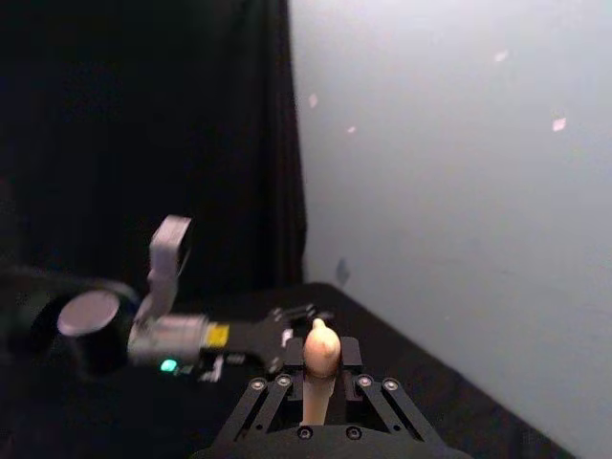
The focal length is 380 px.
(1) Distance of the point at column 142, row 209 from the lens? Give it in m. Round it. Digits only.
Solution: 0.92
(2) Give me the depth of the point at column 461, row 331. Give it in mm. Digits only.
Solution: 563
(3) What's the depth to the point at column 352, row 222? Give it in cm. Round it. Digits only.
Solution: 83
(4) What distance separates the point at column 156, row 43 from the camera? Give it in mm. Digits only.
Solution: 875
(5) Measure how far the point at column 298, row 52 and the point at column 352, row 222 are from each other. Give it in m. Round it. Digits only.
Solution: 0.47
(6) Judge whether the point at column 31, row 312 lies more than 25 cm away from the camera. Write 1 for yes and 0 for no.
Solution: 1
